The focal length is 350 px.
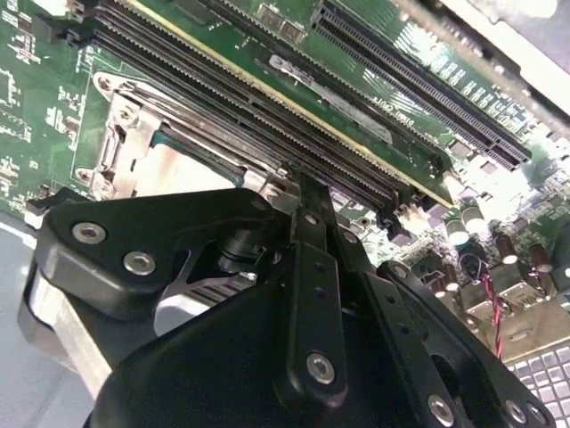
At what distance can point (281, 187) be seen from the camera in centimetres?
15.7

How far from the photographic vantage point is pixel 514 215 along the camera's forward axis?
15.3 cm

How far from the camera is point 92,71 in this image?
14.1 cm

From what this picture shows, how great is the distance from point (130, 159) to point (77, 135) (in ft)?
0.098

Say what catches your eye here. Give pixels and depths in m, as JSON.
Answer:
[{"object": "socket", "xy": [156, 147], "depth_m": 0.152}]

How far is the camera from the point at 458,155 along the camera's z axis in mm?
138

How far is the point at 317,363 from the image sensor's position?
6.4cm

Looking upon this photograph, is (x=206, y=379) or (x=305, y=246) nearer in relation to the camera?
(x=206, y=379)

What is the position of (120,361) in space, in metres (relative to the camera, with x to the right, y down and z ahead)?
(-0.029, 0.027, 0.063)

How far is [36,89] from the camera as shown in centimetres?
15.0

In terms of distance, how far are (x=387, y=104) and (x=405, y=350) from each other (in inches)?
3.53

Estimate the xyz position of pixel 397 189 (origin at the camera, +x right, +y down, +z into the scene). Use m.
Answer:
(0.048, -0.010, 0.150)

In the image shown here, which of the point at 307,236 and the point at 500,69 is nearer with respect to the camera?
the point at 500,69

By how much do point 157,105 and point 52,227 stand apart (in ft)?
0.291

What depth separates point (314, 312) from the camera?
7.5cm

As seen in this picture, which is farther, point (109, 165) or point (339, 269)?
point (109, 165)

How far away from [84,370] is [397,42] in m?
0.126

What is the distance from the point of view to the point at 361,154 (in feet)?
0.486
